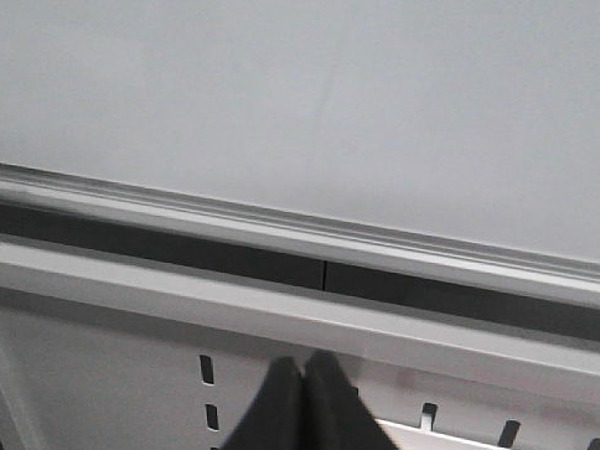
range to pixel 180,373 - 0.360 m
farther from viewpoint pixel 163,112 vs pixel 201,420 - pixel 201,420
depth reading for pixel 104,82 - 0.248 m
